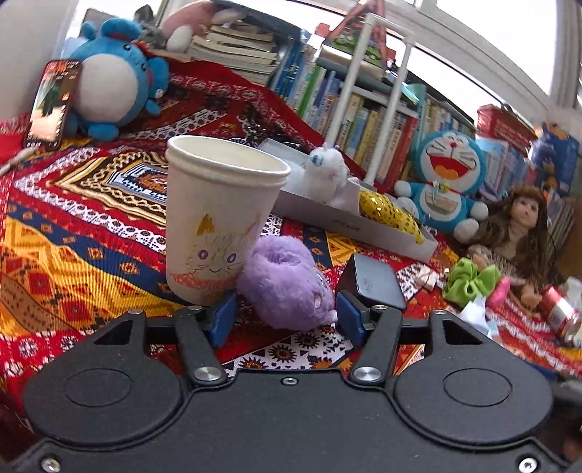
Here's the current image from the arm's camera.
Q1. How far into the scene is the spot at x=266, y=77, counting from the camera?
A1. 49.5 cm

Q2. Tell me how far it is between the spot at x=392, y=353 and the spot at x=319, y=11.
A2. 89.8 cm

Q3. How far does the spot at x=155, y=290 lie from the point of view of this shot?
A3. 16.2 cm

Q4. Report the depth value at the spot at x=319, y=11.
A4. 62.6 cm

